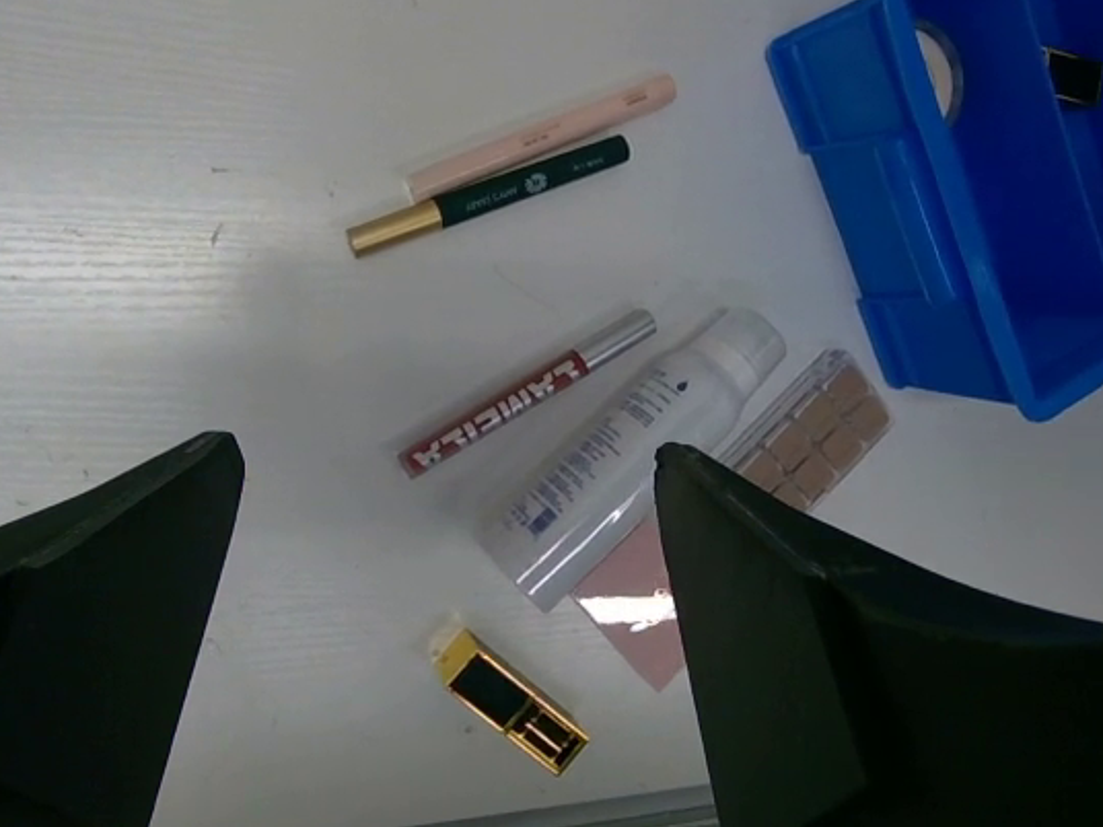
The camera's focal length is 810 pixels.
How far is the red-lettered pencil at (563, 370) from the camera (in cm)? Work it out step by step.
Physical size ≈ 13.3 cm
Endpoints: (403, 468), (653, 316)
Size in pixels = √((653 - 403)² + (468 - 316)²) = 293 px
Distance = focal length · physical size / size in pixels = 810 · 13.3 / 293 = 36.8 cm
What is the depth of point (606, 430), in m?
0.353
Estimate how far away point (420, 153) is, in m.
0.347
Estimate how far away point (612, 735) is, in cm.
39.7
